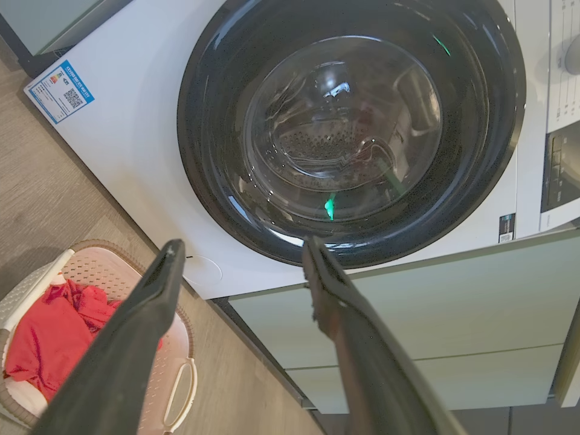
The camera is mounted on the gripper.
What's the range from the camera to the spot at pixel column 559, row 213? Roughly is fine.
53 cm.
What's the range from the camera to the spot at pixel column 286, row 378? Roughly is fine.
109 cm.
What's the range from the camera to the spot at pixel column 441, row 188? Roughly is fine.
49 cm.
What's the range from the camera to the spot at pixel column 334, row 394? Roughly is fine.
113 cm.
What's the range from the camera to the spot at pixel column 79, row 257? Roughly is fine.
39 cm.
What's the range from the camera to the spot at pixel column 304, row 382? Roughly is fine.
108 cm.
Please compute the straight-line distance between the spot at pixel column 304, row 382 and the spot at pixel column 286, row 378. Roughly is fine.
6 cm.
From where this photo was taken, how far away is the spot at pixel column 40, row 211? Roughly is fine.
45 cm.
